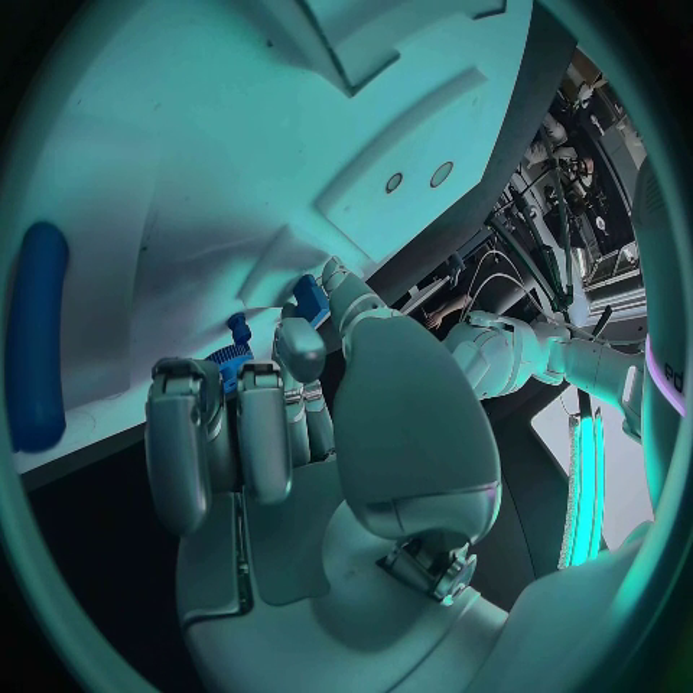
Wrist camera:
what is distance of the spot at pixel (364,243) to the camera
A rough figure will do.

5 inches

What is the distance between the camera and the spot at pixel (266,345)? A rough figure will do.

8 inches

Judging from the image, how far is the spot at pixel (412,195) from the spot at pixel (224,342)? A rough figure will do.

7 inches

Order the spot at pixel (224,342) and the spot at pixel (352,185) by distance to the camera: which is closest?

The spot at pixel (352,185)

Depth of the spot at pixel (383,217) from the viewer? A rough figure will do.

5 inches

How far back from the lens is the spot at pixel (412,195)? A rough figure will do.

5 inches

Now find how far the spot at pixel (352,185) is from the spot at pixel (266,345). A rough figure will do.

7 inches

